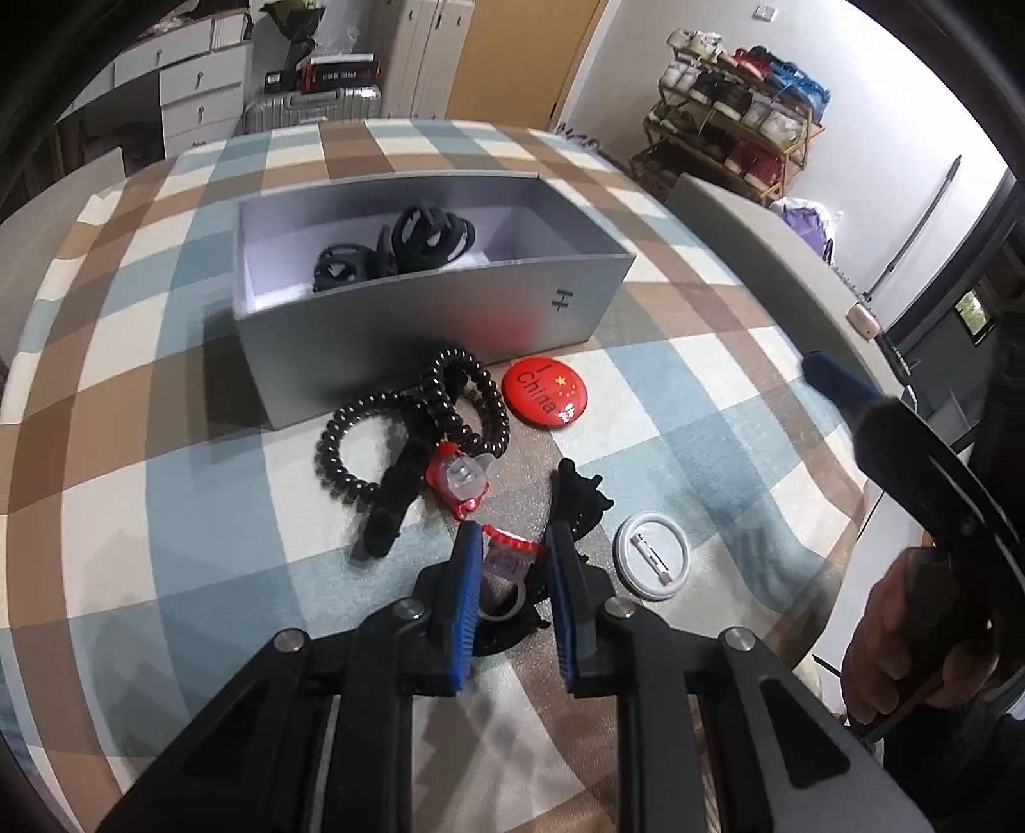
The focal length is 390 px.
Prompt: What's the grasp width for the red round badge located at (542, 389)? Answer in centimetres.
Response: 4.3cm

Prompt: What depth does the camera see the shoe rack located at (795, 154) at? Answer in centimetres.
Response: 85.5cm

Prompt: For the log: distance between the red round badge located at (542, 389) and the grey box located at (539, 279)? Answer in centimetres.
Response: 5.5cm

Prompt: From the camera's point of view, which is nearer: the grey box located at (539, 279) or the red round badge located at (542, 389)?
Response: the grey box

